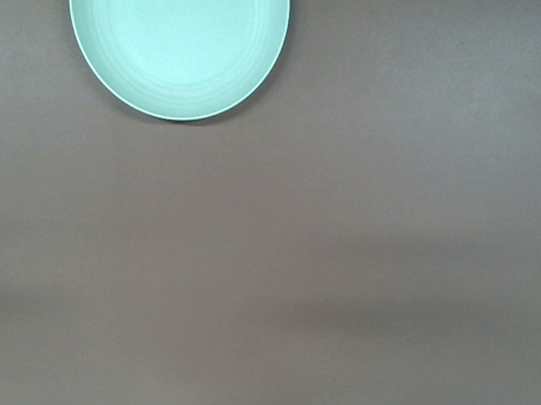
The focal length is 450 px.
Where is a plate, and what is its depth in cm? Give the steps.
Pixel: (180, 49)
Opposite edges: (81, 50), (280, 50)
Size in the image = 280 − 81 = 199 px
Physical size ≈ 20.9 cm
Distance = focal length × physical size / size in the image = 450 × 20.9 / 199 = 47.3 cm
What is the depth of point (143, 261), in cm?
55.9
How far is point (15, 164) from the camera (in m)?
0.523
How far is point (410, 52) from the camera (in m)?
0.497
